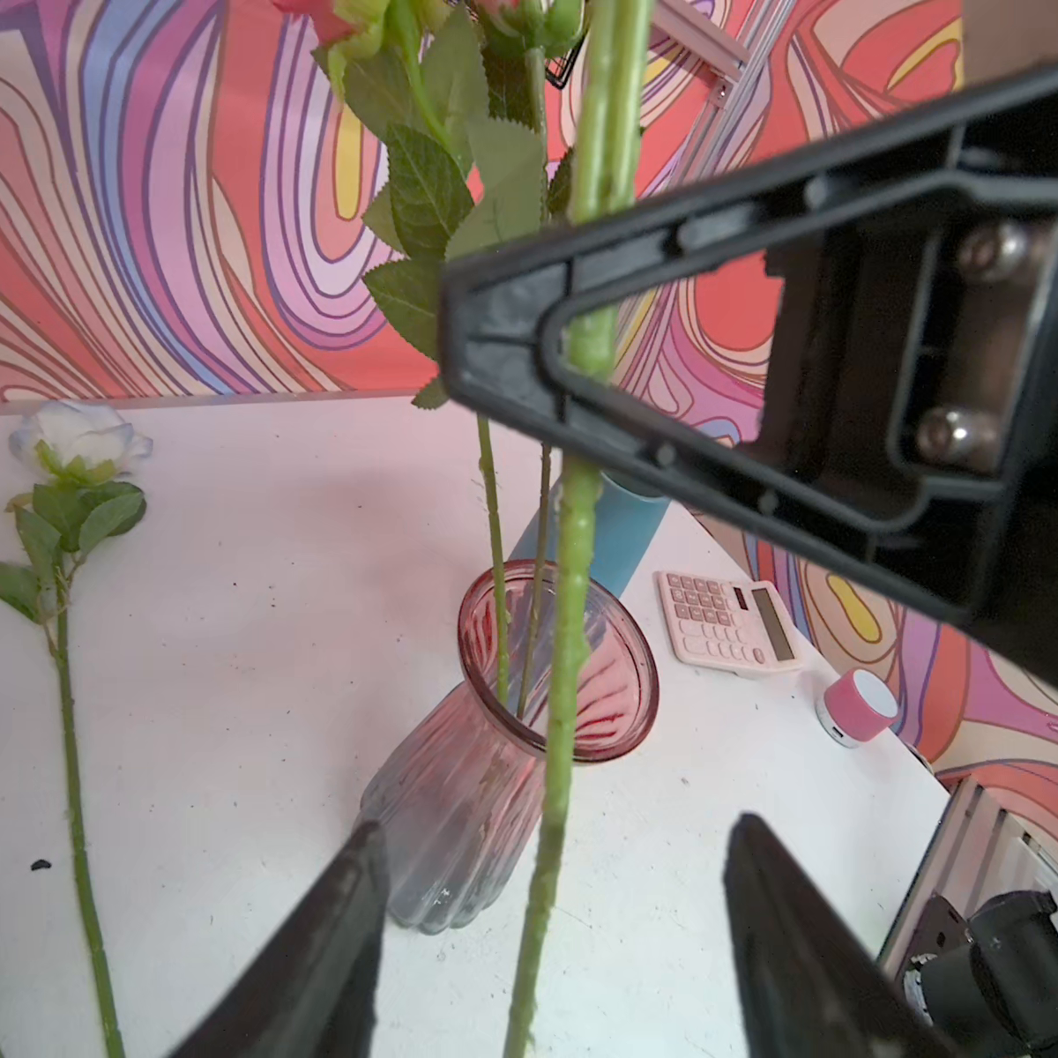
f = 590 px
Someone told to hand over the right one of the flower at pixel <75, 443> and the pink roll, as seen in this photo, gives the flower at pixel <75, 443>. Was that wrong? Yes
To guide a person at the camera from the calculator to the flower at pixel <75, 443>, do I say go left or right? Left
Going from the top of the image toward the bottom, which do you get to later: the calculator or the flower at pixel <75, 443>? The calculator
